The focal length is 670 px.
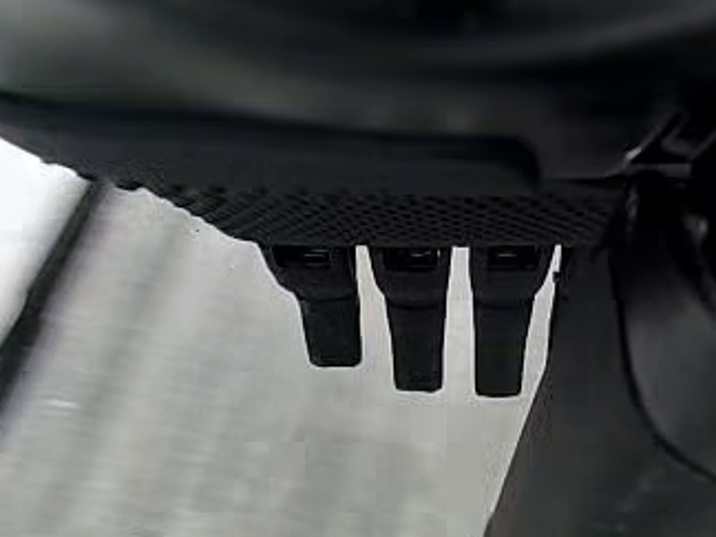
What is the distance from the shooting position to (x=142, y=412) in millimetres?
592

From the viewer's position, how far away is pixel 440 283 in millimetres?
141

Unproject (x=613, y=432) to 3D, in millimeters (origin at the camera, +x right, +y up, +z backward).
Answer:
(24, -15, -58)

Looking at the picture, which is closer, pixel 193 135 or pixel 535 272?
pixel 193 135

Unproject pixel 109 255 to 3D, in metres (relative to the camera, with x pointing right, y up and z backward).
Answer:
(-0.210, 0.007, -0.638)

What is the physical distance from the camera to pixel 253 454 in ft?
1.885

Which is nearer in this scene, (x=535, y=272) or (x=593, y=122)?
(x=593, y=122)

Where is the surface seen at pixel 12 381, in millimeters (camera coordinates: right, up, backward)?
(-267, -92, -579)

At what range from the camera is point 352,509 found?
1.817 feet

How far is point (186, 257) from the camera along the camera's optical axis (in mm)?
651

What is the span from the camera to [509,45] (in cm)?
5.0

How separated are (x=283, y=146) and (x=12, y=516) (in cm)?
59.9

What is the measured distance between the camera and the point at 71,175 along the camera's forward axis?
0.601 m

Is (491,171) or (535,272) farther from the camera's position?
(535,272)

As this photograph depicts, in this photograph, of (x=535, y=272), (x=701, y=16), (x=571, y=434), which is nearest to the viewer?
(x=701, y=16)

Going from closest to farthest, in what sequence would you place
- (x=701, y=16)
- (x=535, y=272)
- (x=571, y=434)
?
(x=701, y=16), (x=571, y=434), (x=535, y=272)

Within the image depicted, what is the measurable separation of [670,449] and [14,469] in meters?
0.617

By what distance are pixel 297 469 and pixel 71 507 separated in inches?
6.84

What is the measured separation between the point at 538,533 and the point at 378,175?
0.042 metres

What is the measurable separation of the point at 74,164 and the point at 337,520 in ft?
1.725

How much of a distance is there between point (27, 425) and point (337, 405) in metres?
0.242

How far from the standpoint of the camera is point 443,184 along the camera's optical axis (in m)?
0.065

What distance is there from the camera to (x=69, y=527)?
554 millimetres
